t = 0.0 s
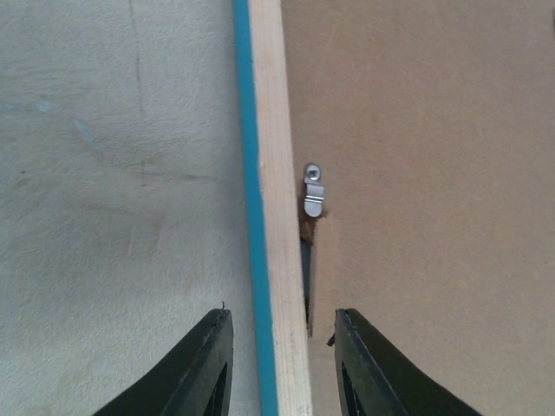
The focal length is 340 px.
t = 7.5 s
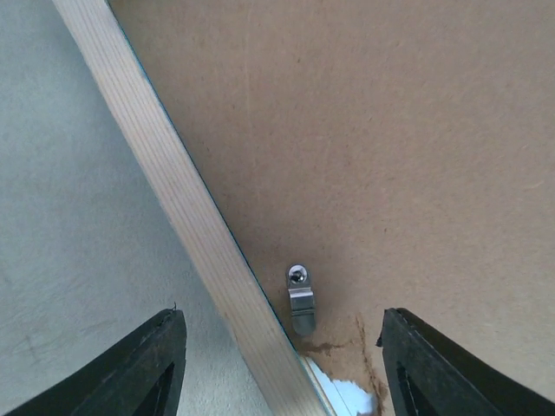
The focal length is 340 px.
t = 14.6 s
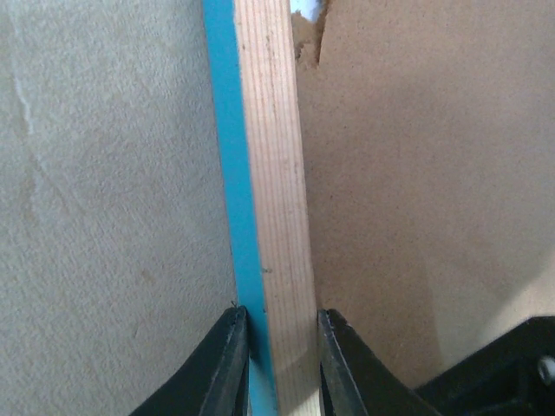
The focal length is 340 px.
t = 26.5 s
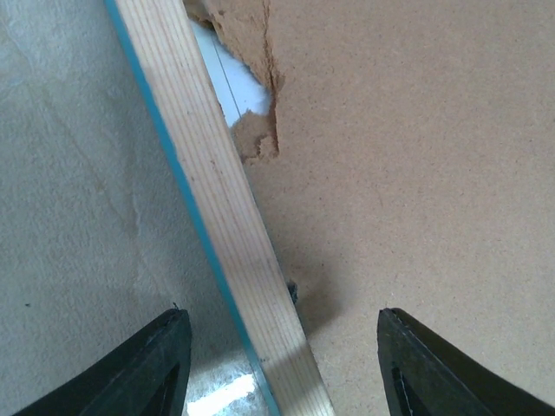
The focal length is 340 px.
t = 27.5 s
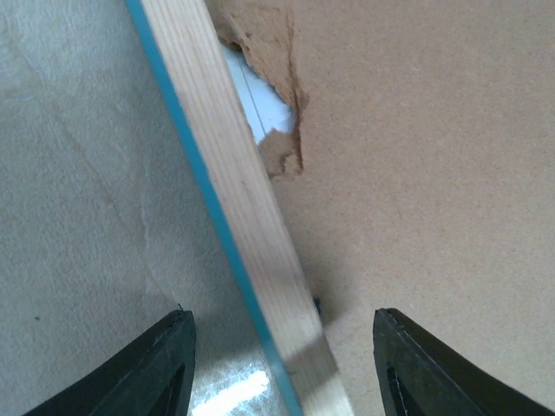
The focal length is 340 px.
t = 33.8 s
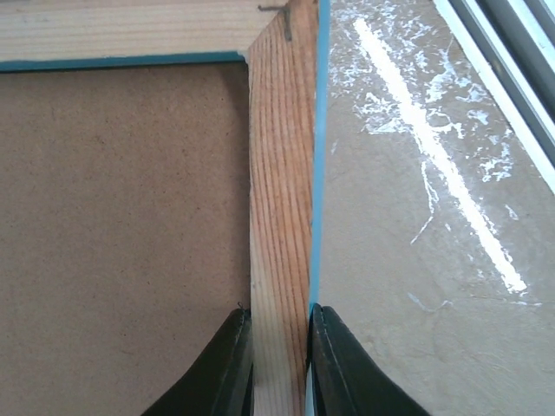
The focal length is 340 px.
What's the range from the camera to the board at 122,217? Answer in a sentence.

Along the camera's viewing axis, the board at 122,217 is 4 inches out.

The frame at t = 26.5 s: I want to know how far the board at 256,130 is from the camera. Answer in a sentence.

The camera is separated from the board at 256,130 by 4 inches.

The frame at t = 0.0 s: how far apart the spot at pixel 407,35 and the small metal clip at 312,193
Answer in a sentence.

The distance from the spot at pixel 407,35 to the small metal clip at 312,193 is 5 inches.

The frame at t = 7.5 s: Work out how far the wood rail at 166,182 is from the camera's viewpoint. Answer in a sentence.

The distance from the camera to the wood rail at 166,182 is 4 inches.

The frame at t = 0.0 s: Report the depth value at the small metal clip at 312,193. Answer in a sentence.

The estimated depth of the small metal clip at 312,193 from the camera is 6 inches.

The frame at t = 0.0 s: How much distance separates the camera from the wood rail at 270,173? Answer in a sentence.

The estimated depth of the wood rail at 270,173 from the camera is 5 inches.

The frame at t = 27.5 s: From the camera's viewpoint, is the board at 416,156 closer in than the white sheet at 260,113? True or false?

false

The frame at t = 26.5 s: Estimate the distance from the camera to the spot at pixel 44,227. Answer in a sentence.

The image puts the spot at pixel 44,227 at a depth of 3 inches.

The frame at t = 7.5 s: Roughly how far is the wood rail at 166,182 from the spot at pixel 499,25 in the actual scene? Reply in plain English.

Straight-line distance, the wood rail at 166,182 to the spot at pixel 499,25: 6 inches.

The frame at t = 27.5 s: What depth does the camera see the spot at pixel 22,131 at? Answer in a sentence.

Judging by eye, the spot at pixel 22,131 is 3 inches from the camera.

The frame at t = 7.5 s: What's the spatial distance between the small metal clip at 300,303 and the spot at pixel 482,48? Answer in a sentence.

The small metal clip at 300,303 and the spot at pixel 482,48 sit about 5 inches from each other.

